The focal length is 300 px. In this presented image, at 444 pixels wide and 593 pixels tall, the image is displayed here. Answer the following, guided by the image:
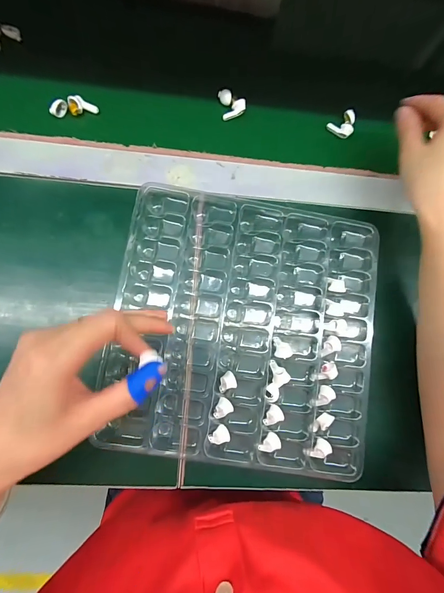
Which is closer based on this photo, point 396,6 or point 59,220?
point 59,220

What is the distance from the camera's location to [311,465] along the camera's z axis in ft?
0.919

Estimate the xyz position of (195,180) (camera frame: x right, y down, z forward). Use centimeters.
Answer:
(-2.9, -12.9, 33.0)

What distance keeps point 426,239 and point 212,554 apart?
1.016ft

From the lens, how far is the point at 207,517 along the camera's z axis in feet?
0.754

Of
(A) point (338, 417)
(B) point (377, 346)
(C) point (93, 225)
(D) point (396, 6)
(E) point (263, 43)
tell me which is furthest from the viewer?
(D) point (396, 6)

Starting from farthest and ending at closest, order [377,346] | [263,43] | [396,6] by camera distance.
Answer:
[396,6] → [263,43] → [377,346]

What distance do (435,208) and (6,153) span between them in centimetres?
41.8

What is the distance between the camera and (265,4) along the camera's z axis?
1.240 ft

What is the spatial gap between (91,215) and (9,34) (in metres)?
0.244

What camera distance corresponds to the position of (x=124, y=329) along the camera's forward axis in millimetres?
179

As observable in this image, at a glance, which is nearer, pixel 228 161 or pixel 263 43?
pixel 228 161

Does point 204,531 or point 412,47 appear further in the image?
point 412,47

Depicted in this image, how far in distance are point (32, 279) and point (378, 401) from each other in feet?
1.315

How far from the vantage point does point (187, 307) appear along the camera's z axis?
30.9cm

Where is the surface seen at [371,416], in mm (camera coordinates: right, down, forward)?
(174, 140, 345)

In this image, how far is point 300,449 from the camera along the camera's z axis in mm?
284

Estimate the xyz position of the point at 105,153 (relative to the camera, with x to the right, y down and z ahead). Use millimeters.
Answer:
(-127, -155, 322)

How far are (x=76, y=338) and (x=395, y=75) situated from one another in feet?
4.151

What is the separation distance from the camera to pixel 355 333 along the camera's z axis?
0.998 feet

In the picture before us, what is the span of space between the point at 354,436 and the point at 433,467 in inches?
2.59

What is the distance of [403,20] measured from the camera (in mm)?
837

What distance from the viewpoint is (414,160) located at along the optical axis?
0.275 m
